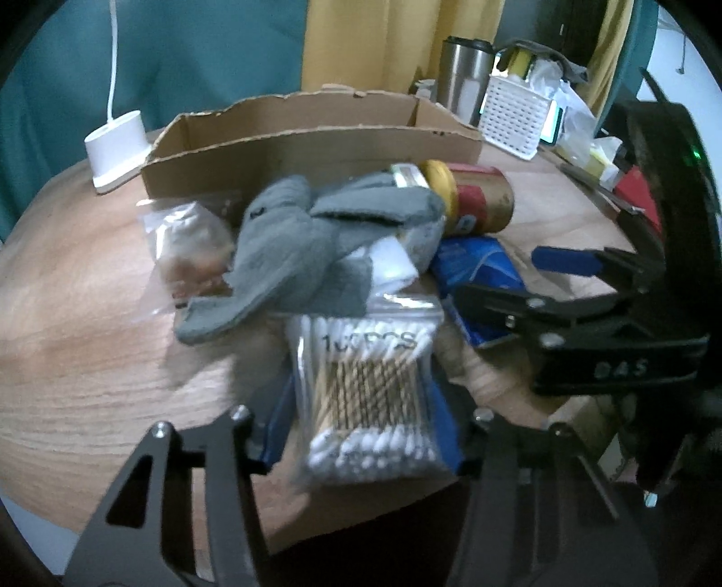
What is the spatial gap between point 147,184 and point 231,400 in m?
0.138

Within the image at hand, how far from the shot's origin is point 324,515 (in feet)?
0.293

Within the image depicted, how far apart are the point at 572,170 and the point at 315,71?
48.4cm

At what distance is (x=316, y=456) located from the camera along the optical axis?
3.25 inches

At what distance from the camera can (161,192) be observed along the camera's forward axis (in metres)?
0.132

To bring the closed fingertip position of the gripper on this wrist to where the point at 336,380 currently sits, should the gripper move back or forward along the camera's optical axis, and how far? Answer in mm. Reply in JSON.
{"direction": "back", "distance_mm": 31}

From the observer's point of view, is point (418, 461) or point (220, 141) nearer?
point (418, 461)

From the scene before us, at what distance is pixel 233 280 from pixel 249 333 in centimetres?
4.0

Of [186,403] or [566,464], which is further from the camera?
[186,403]

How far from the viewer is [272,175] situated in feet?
0.512

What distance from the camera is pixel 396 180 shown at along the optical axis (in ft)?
0.527

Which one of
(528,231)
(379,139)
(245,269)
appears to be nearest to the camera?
(245,269)

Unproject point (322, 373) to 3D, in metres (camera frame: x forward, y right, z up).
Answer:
(0.101, -0.013, -0.030)

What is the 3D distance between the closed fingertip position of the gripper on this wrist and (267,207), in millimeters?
90

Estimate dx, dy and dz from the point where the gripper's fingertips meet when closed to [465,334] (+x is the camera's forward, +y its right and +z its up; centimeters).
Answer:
(1.0, 5.8, 1.3)

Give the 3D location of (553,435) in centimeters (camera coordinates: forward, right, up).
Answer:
(6.2, 6.1, -4.4)

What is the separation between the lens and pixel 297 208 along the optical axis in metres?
0.127

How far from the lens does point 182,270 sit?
121 millimetres

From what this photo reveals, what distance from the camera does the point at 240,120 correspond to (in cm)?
21.2

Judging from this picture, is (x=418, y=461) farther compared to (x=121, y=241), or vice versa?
(x=121, y=241)

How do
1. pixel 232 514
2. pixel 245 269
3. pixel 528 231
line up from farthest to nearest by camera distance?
1. pixel 528 231
2. pixel 245 269
3. pixel 232 514

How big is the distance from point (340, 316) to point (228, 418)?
2.54 inches

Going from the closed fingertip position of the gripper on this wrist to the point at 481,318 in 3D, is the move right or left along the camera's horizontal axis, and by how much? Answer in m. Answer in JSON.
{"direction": "right", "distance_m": 0.055}

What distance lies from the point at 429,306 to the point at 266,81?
1.668ft

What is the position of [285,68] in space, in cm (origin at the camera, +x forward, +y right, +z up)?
(37.0, -13.1, 40.8)

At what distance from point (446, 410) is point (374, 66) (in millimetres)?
582

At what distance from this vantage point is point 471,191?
158mm
